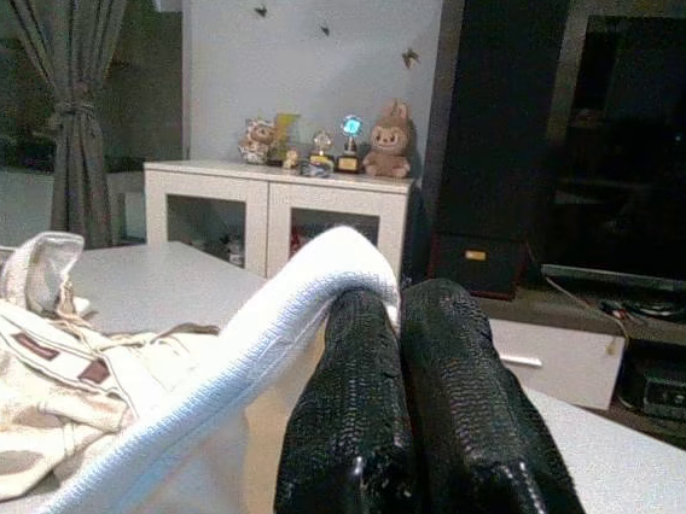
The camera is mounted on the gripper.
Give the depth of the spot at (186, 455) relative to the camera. approximately 10 centimeters
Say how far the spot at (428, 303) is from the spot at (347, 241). approximately 2 centimeters
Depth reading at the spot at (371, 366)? approximately 7 centimeters
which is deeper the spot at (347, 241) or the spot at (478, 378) the spot at (347, 241)
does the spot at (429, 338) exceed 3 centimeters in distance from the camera yes
